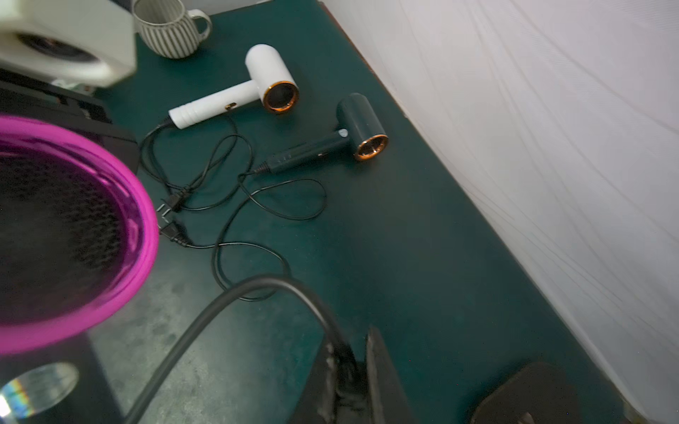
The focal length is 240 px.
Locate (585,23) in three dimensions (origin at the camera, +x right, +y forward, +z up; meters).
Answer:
(0.293, 0.293, 0.211)

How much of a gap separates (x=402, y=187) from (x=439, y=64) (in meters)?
0.239

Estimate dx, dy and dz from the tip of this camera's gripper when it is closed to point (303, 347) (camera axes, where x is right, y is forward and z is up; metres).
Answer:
(-0.070, 0.284, -0.159)

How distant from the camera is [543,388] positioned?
410 millimetres

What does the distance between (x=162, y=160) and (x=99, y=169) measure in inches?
16.47

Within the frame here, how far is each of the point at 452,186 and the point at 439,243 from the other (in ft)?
0.448

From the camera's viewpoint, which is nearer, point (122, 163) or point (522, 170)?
point (122, 163)

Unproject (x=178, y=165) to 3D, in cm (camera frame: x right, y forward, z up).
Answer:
(-31.6, 44.5, 7.2)

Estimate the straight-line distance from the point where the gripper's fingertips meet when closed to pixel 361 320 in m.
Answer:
0.343

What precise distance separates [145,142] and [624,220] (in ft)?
2.623

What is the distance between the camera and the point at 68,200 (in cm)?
9.6

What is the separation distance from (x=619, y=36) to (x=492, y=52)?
14.9 cm

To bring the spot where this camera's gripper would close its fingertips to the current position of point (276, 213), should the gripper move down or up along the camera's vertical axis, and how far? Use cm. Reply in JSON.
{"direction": "up", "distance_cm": 4.0}

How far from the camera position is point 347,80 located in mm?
601

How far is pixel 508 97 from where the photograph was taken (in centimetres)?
40.2

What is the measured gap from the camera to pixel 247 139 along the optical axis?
0.491 metres

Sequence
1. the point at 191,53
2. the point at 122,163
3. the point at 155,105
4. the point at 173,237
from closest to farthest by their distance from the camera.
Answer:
the point at 122,163, the point at 173,237, the point at 155,105, the point at 191,53

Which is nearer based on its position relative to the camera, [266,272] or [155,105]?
[266,272]

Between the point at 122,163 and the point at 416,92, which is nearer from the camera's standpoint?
the point at 122,163

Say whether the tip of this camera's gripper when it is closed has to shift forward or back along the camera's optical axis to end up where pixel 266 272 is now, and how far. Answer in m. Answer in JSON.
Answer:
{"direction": "forward", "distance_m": 0.313}

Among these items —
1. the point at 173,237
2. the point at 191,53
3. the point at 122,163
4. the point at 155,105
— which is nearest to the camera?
the point at 122,163

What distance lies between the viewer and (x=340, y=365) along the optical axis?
0.259 feet

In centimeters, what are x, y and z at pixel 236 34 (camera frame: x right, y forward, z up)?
(-27.5, 58.7, 39.6)

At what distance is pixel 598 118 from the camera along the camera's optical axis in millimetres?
321

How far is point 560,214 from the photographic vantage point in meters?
0.411

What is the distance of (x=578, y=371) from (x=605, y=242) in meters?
0.251

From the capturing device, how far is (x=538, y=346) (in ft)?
1.482
